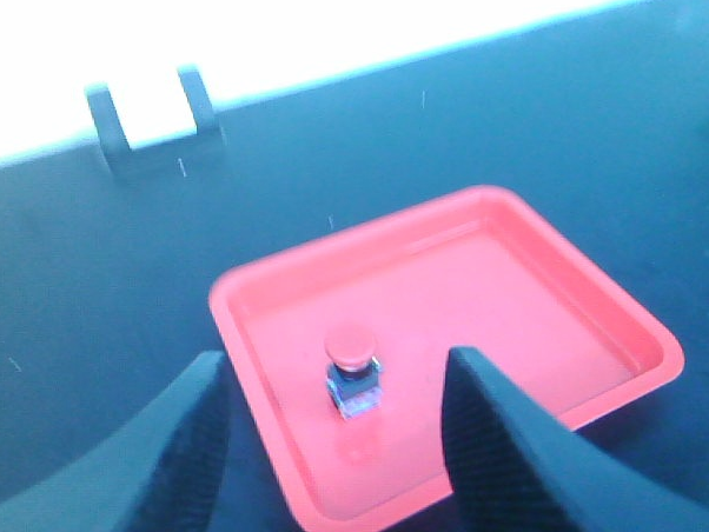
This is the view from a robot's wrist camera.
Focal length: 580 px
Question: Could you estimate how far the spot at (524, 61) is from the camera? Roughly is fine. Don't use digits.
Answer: Ninety centimetres

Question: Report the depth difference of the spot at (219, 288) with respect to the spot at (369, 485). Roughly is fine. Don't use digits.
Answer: Eleven centimetres

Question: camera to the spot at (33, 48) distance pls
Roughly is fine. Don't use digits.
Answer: Sixty-eight centimetres

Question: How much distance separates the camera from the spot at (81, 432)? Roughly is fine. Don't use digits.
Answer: Forty-seven centimetres

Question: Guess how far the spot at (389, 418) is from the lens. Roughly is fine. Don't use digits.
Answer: Forty-six centimetres

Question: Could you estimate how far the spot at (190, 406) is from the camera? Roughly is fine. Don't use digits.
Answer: Nine centimetres

